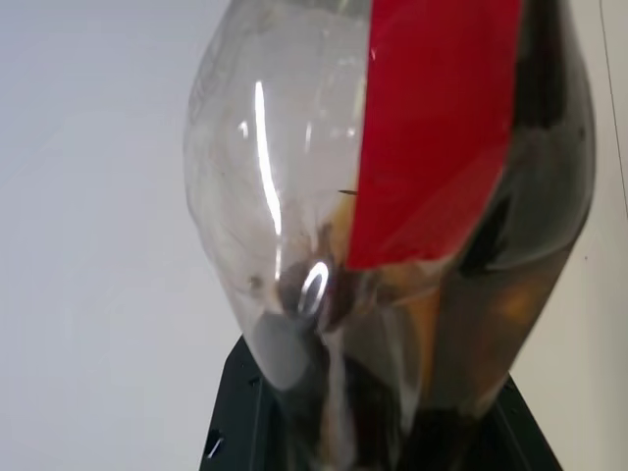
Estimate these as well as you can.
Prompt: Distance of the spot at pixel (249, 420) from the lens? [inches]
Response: I'd say 2.5 inches.

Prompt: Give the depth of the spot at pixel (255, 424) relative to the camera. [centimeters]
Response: It's 6.2 centimeters away.

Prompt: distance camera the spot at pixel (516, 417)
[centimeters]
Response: I'd estimate 6.7 centimeters.

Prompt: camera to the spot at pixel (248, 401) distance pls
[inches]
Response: Maybe 2.5 inches.

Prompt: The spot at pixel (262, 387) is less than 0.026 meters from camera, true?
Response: Nope.

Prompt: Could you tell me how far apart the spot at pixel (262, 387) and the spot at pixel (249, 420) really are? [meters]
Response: I'd say 0.006 meters.

